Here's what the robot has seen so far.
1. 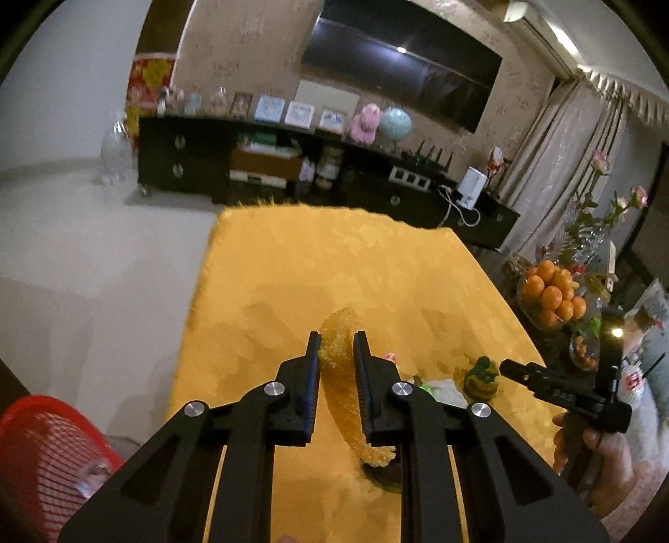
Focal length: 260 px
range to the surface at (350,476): 6.3 inches
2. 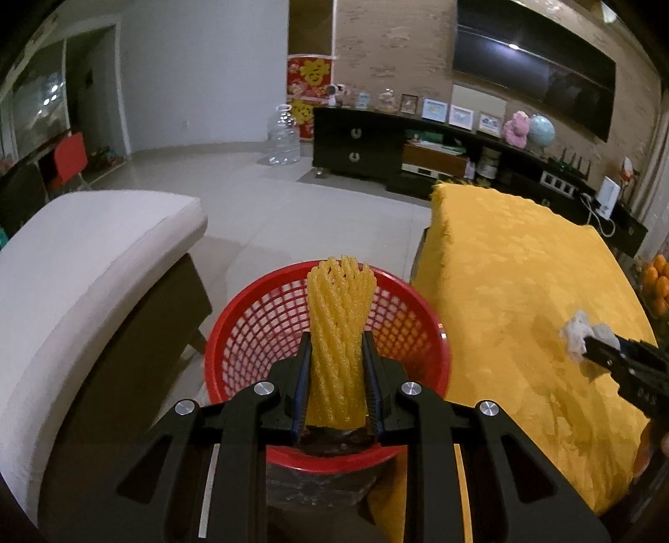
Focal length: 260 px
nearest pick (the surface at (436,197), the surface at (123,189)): the surface at (436,197)
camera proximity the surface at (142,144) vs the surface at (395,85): the surface at (395,85)
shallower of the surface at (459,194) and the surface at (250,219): the surface at (459,194)
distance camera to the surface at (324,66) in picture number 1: 40.6 inches
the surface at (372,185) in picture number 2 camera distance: 55.4 inches
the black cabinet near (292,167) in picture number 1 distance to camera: 46.3 inches
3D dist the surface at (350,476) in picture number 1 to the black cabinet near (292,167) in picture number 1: 49.4 inches
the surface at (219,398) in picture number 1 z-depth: 7.1 inches
